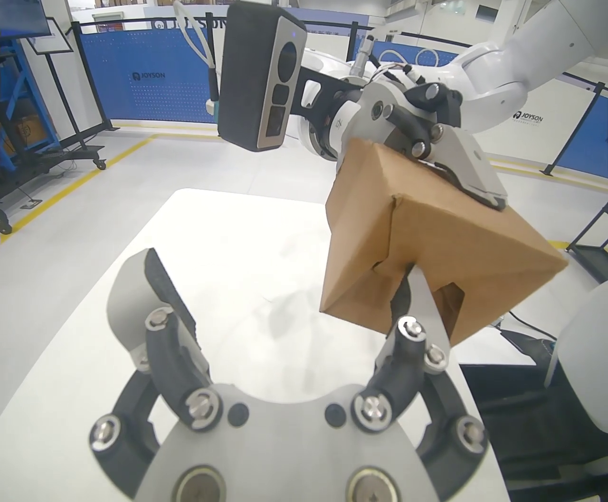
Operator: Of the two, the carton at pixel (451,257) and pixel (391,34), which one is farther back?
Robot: Pixel (391,34), by depth.
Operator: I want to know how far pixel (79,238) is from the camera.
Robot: The depth is 51.2 inches.
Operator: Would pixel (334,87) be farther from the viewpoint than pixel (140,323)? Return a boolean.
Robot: True
